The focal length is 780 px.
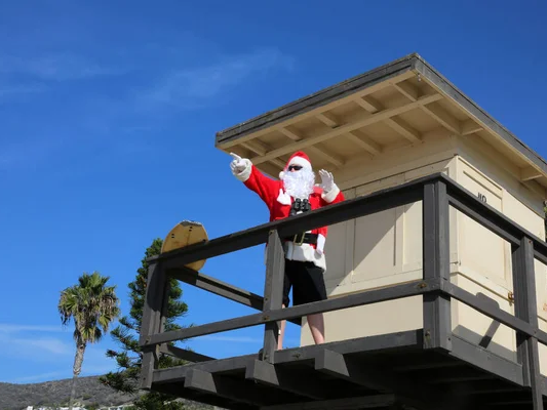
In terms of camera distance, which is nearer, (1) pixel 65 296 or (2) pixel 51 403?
(1) pixel 65 296

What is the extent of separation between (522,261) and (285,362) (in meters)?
1.91

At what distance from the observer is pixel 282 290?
583cm

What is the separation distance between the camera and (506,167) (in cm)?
847

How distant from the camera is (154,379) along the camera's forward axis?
639 centimetres

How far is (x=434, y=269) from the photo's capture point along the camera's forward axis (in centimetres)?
480

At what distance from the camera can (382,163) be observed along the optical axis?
8396mm

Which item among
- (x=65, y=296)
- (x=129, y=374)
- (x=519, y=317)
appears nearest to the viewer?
(x=519, y=317)

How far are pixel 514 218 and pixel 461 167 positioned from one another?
1.13 m

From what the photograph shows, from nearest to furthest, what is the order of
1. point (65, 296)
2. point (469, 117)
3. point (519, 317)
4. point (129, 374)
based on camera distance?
point (519, 317)
point (469, 117)
point (129, 374)
point (65, 296)

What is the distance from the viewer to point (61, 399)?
187ft

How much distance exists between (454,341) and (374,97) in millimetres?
3562

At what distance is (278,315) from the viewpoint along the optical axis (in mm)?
5543

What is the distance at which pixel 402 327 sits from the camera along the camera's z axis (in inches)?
287

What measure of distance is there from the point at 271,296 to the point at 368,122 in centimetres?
284

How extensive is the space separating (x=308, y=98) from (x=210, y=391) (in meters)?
3.34

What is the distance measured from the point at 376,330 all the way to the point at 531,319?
219 centimetres

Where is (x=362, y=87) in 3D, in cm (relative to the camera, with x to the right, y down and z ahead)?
(86, -113, 748)

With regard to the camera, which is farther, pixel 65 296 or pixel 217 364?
pixel 65 296

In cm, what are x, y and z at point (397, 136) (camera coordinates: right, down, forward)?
(131, -72, 821)

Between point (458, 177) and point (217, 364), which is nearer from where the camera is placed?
point (217, 364)

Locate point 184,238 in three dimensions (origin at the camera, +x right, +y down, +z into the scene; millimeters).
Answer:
(-751, 280, 6564)

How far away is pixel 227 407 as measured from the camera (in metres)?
7.00
